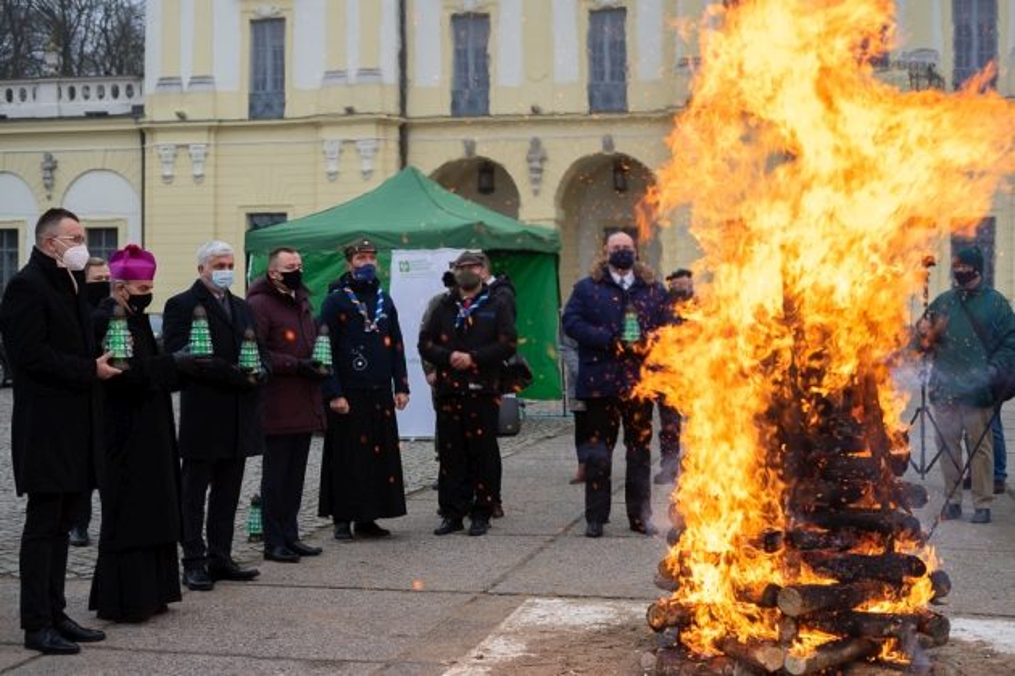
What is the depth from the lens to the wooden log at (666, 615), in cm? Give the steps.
Edges: (645, 615), (692, 615)
True size across the line of sight ≈ 19.5 cm
Size in the image = 692 - 645 = 47 px
Focal length ≈ 1490 px
Distance = focal length · true size / size in the image = 1490 · 19.5 / 47 = 618.2 cm
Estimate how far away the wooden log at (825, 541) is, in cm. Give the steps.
Edges: (787, 540), (854, 540)
True size across the line of sight ≈ 26.7 cm
Size in the image = 854 - 787 = 67 px
Distance = focal length · true size / size in the image = 1490 · 26.7 / 67 = 593.8 cm
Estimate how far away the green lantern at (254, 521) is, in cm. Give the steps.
Edges: (255, 493), (257, 542)
True size across the line of sight ≈ 32.2 cm
Size in the image = √((257 - 255)² + (542 - 493)²) = 49 px
Distance = focal length · true size / size in the image = 1490 · 32.2 / 49 = 979.1 cm
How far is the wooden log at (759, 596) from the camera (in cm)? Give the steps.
Edges: (737, 591), (777, 600)
True size across the line of sight ≈ 16.5 cm
Size in the image = √((777 - 737)² + (600 - 591)²) = 41 px
Distance = focal length · true size / size in the image = 1490 · 16.5 / 41 = 599.6 cm
